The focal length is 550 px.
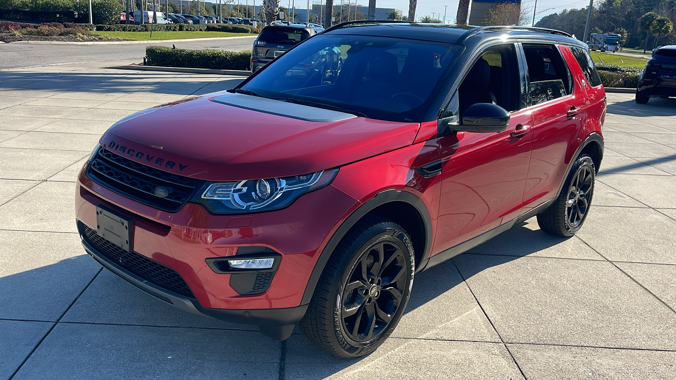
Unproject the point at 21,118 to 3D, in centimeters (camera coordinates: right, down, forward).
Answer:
(-509, -115, 885)

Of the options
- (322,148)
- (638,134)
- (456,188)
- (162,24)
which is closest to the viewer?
(322,148)

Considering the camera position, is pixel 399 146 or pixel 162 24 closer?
pixel 399 146

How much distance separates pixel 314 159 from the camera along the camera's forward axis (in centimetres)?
273

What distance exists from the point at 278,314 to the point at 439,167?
52.3 inches

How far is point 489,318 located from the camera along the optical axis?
12.4 feet

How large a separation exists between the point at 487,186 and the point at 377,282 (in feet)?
3.85

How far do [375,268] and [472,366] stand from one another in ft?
2.73

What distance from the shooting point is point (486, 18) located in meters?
36.0

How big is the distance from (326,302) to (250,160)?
0.83m

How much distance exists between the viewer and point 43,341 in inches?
123

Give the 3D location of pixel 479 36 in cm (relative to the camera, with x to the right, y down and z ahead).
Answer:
(101, -110, 391)

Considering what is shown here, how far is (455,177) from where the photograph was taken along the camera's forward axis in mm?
3480

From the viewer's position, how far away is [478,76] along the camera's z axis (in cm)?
407

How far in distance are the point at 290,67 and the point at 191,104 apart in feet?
3.26

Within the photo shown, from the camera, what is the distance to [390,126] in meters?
3.19

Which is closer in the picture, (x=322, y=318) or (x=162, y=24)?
(x=322, y=318)

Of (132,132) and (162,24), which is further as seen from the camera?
(162,24)

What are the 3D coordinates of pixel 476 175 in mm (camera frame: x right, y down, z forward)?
(924, -97, 3660)

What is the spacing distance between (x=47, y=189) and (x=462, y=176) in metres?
4.25

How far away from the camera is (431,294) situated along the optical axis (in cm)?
407

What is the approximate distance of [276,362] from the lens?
3117 millimetres

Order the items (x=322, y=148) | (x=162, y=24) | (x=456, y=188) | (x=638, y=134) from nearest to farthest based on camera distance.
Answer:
(x=322, y=148)
(x=456, y=188)
(x=638, y=134)
(x=162, y=24)
